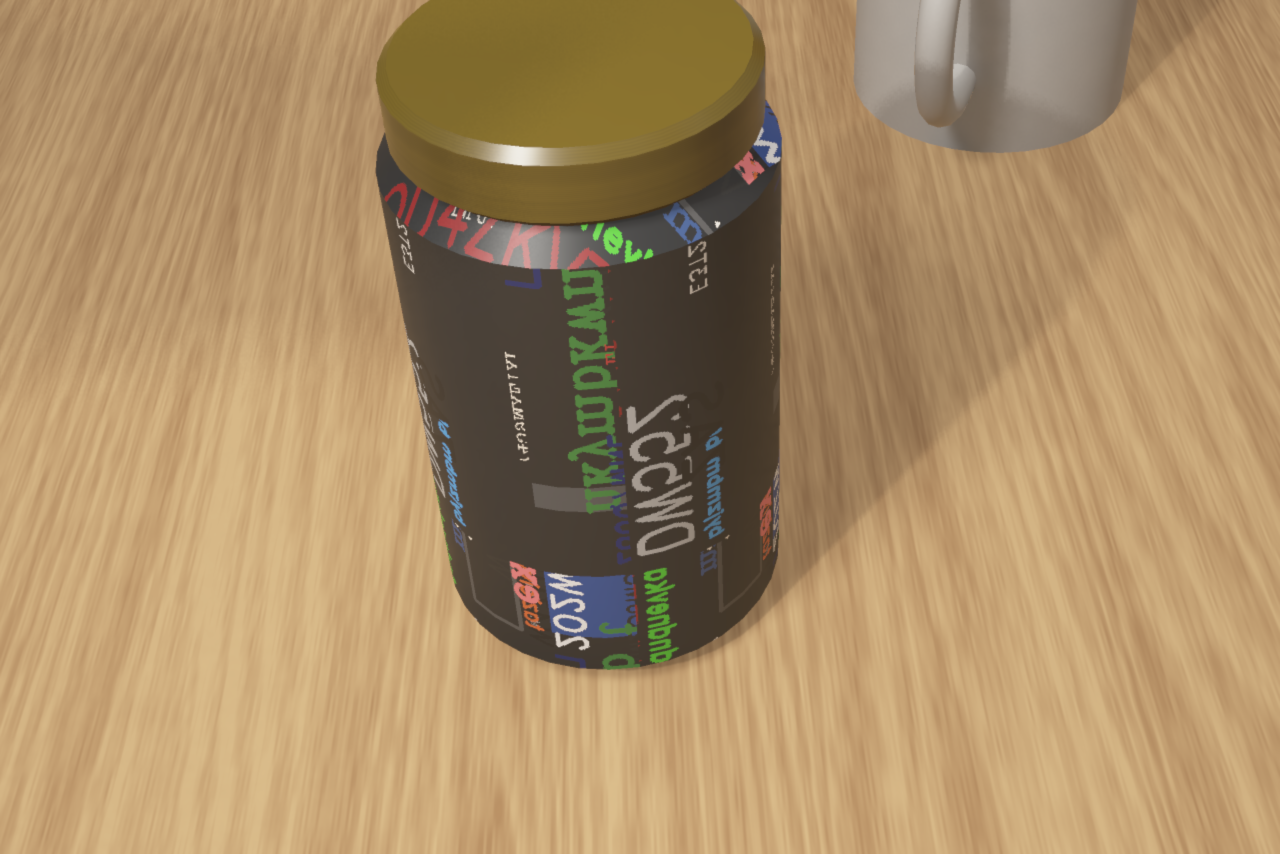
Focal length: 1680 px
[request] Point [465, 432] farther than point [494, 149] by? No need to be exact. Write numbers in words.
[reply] four centimetres
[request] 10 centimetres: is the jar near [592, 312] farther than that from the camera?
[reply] yes
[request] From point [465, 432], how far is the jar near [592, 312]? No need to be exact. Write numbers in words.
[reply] four centimetres
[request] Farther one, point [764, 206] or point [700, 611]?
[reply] point [700, 611]
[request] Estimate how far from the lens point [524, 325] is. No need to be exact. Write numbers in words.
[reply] twenty-eight centimetres
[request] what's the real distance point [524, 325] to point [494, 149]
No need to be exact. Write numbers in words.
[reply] three centimetres
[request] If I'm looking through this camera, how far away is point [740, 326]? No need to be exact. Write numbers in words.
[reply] thirty centimetres
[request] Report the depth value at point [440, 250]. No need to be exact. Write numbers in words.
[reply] twenty-eight centimetres
